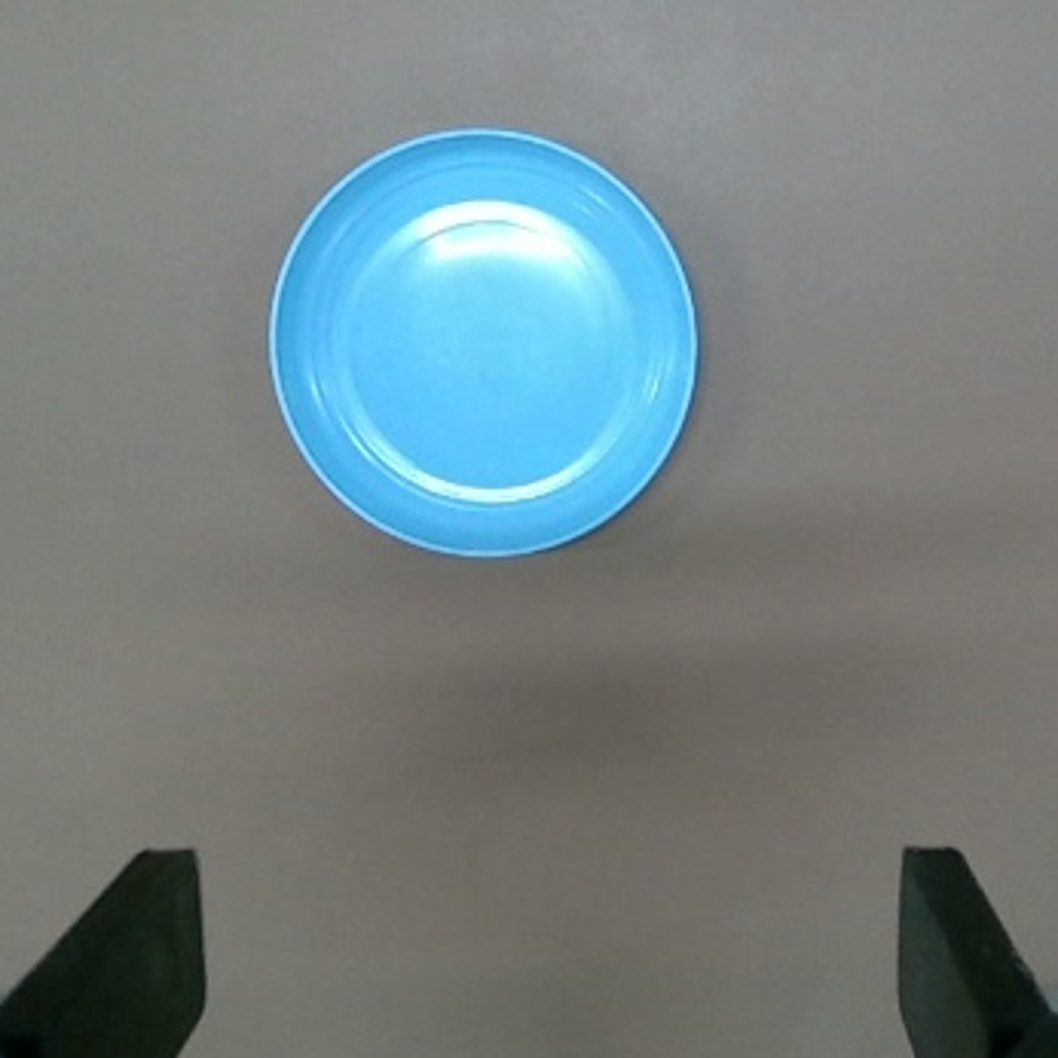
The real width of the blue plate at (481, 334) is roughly 19.7 cm.
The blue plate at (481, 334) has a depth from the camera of 56.1 cm.
